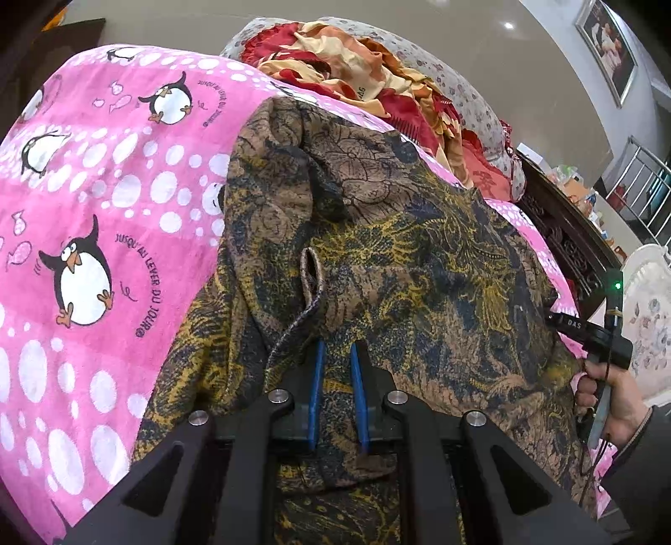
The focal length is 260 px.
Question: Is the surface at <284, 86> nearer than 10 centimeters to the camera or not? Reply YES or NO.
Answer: NO

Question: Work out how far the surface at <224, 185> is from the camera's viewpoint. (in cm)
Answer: 13.7 centimeters

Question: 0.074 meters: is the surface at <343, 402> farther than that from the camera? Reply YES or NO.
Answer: YES

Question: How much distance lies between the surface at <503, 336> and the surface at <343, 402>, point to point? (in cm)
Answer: 15.0 centimeters

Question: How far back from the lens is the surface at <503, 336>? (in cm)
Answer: 17.1 centimeters

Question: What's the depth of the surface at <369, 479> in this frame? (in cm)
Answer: 7.9 centimeters

